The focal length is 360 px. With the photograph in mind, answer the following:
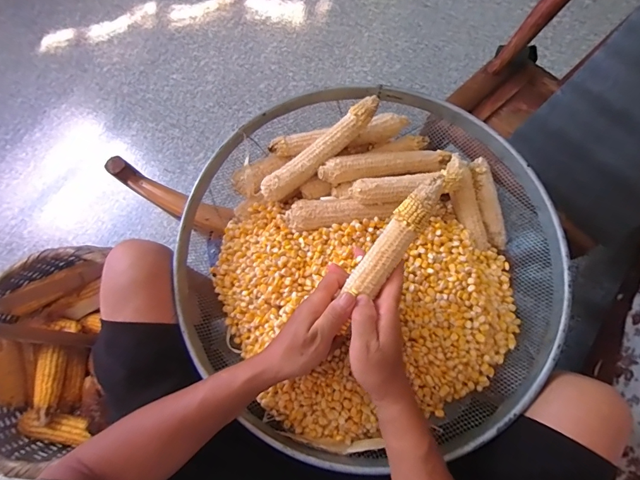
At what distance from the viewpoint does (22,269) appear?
663 millimetres

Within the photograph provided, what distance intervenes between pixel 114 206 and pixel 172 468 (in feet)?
2.627

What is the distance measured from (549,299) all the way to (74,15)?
5.169 feet

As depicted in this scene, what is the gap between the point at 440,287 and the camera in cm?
49.5

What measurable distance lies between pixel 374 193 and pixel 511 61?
472 millimetres

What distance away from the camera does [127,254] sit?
46.9 centimetres

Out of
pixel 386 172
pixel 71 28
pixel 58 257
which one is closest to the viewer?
pixel 386 172

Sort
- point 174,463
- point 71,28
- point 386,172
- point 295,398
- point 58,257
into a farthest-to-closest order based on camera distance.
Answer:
point 71,28
point 58,257
point 386,172
point 295,398
point 174,463

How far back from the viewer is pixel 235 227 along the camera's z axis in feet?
1.805

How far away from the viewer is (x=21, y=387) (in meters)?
0.711

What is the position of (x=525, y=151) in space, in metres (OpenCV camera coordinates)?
(0.379, -0.163, 0.670)

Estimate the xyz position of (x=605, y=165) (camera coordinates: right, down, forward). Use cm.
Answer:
(47.3, -12.5, 60.6)

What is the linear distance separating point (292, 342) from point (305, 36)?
1.077 metres

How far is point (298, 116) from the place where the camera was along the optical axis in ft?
3.477

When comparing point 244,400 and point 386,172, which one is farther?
point 386,172

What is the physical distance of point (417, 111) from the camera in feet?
3.396

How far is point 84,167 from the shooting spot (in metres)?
1.042

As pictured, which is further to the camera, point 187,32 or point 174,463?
point 187,32

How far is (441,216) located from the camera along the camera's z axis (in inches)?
20.53

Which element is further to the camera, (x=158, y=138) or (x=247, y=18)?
(x=247, y=18)

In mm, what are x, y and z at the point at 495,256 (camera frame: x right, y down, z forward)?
(253, 24, 531)

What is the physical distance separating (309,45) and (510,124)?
0.719 meters

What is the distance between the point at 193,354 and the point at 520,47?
0.754m
